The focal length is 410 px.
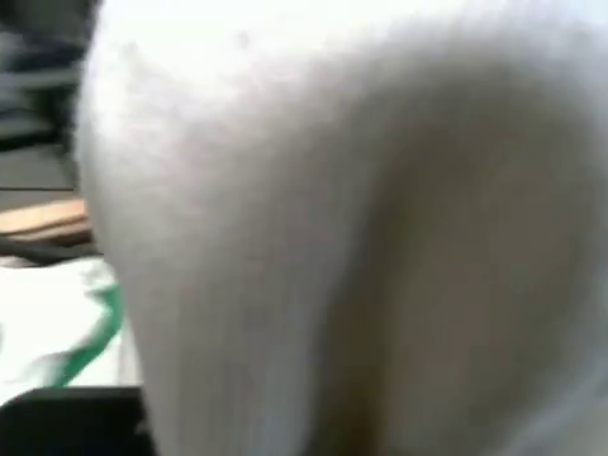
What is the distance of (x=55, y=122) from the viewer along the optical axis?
0.741 metres

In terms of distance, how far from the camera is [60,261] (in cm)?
54.3

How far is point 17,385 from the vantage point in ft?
1.392

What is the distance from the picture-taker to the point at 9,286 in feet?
1.510

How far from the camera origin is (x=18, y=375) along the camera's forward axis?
1.401 feet

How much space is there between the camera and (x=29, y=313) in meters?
0.452

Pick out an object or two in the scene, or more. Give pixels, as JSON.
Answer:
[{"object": "cloth", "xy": [369, 217]}]

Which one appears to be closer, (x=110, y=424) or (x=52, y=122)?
(x=110, y=424)

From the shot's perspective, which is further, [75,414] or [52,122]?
[52,122]

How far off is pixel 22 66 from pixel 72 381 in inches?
23.42

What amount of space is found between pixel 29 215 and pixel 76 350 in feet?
0.939

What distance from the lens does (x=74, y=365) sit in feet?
1.552

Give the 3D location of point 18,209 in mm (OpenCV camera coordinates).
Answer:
(-492, -32, 663)

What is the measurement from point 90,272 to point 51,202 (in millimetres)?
247

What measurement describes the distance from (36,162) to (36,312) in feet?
1.450

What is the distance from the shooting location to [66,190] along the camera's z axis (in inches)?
28.06

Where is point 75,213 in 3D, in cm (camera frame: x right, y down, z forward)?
(-37.9, -2.4, 64.9)
